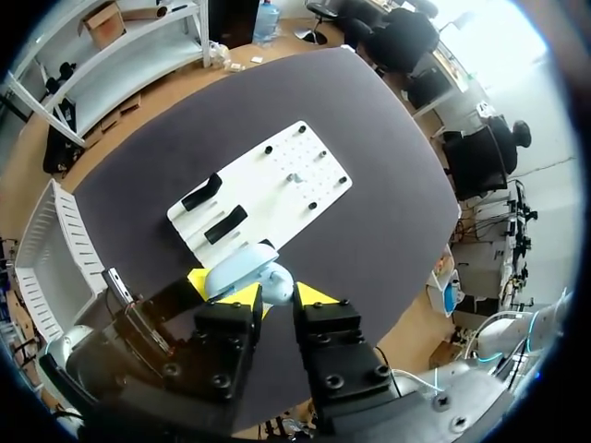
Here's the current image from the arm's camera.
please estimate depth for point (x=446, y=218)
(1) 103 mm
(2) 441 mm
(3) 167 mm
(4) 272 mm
2
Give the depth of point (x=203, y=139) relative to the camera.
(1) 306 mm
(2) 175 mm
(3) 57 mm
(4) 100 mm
1
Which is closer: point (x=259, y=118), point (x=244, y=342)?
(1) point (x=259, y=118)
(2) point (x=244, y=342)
2
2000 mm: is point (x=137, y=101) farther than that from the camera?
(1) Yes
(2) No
2
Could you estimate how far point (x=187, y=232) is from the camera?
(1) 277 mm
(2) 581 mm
1
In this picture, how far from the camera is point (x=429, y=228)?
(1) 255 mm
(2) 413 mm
2
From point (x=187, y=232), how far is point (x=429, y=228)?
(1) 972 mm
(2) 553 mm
2
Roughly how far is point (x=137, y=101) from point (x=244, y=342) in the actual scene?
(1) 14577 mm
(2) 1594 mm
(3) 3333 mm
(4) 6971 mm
2
